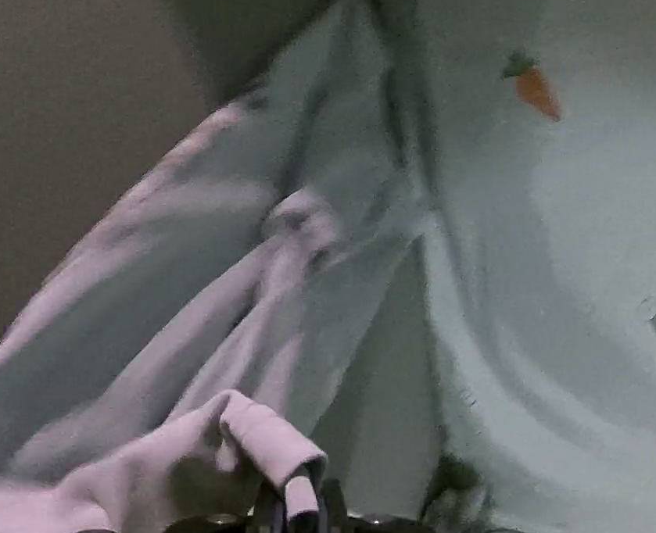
Who's farther from the camera here, the surface at (387, 273) or the surface at (155, 140)?
Answer:
The surface at (387, 273).
Which of the surface at (164, 311) and the surface at (479, 484) is the camera farther from?
Answer:
The surface at (479, 484).
Going by depth from the camera, is the surface at (379, 212) the nearer one relative to the surface at (218, 31)?
Answer:
No.
How far from the camera would you say the surface at (544, 50) is in centimetres?
Answer:
51.6 cm.
Between the surface at (155, 140) and the surface at (379, 212), how far is it in centimetres?
Answer:
25.9 cm.
